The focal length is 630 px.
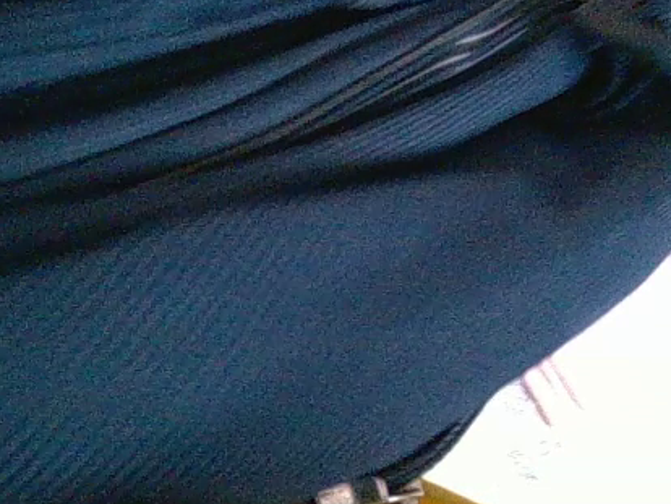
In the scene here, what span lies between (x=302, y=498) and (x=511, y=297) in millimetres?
43

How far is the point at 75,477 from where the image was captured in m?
0.074

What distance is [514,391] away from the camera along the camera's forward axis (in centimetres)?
24.8

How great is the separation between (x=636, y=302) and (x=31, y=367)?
284 mm

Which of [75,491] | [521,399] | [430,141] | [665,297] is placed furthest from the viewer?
[665,297]

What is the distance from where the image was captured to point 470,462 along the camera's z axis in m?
0.230

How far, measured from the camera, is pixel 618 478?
265 mm

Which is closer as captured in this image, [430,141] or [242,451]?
[242,451]

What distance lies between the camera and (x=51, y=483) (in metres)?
0.073

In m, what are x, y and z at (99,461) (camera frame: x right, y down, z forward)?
(-0.028, 0.025, 0.074)

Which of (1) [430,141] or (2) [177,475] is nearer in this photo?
(2) [177,475]

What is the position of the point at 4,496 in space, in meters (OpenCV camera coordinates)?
(-0.038, 0.028, 0.072)

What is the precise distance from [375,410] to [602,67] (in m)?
0.077

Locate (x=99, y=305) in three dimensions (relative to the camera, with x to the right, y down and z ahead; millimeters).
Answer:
(-29, 7, 77)

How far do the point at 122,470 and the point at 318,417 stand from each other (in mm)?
25

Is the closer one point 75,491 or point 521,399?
point 75,491

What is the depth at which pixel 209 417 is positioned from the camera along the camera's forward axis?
0.078 m

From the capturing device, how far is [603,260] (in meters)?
0.102

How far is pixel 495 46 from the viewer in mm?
113

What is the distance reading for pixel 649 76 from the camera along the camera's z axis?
0.365ft

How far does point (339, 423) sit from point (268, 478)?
0.038ft

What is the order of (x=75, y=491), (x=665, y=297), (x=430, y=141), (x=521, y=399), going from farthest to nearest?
(x=665, y=297) → (x=521, y=399) → (x=430, y=141) → (x=75, y=491)
